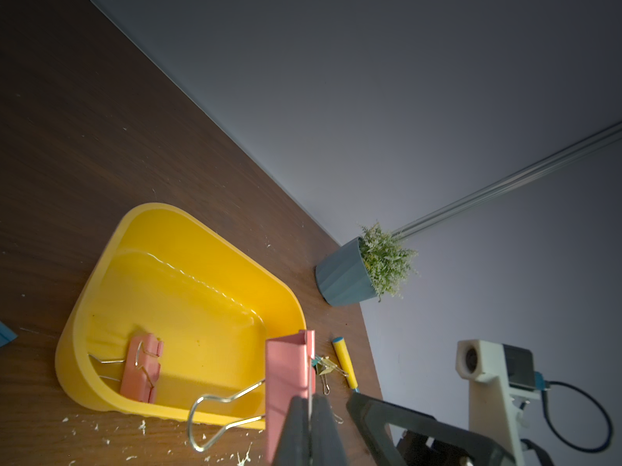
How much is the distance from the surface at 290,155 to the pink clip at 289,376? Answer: 55cm
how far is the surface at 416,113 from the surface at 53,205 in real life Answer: 62cm
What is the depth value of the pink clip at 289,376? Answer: 11cm
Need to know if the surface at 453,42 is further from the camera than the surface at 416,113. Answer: no
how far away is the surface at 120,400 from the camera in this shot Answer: 15cm
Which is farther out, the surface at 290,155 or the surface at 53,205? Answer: the surface at 290,155
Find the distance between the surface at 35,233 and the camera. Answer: 20cm
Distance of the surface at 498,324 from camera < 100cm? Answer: yes
